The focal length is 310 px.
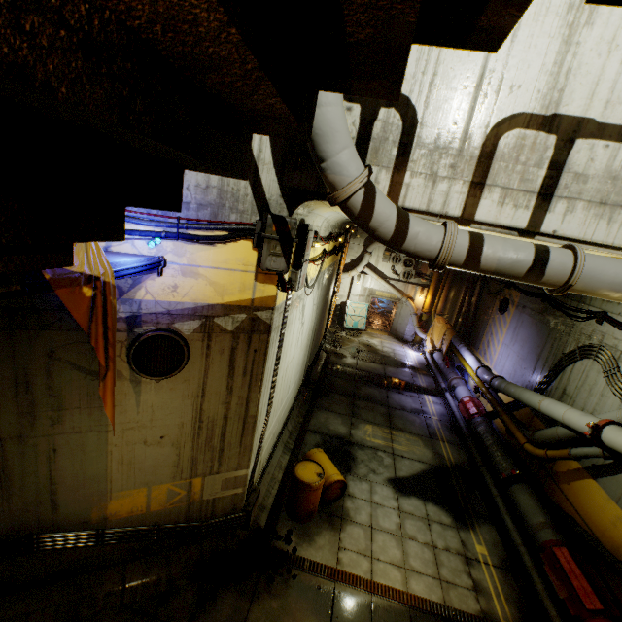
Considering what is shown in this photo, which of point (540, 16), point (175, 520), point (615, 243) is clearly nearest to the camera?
point (540, 16)

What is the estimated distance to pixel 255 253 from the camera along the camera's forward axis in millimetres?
4746

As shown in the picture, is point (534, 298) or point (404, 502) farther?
point (534, 298)

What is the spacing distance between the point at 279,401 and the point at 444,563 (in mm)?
5254

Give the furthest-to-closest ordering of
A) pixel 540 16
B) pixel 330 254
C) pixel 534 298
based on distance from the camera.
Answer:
pixel 534 298, pixel 330 254, pixel 540 16

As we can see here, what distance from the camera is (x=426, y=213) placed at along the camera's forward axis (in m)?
4.42

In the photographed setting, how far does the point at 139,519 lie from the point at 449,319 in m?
21.3

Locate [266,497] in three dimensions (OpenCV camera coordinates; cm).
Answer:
(-112, 470, 786)

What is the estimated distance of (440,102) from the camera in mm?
3994

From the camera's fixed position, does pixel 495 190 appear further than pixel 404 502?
No

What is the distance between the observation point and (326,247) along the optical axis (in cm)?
984

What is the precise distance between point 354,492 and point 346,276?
50.5 ft

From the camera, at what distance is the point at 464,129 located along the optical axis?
13.2ft

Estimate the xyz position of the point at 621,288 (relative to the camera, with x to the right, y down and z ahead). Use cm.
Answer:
(361, -27, 362)

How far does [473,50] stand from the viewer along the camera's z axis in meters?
1.41

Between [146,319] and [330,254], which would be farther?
[330,254]

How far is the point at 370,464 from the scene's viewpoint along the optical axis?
977 centimetres

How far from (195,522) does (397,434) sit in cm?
775

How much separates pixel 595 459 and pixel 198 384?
9.96 meters

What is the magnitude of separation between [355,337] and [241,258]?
674 inches

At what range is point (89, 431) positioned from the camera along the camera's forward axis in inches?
181

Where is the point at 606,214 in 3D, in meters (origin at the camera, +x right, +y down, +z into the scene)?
(3.76, -1.23, 3.95)

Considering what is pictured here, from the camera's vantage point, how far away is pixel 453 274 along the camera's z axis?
20531 mm
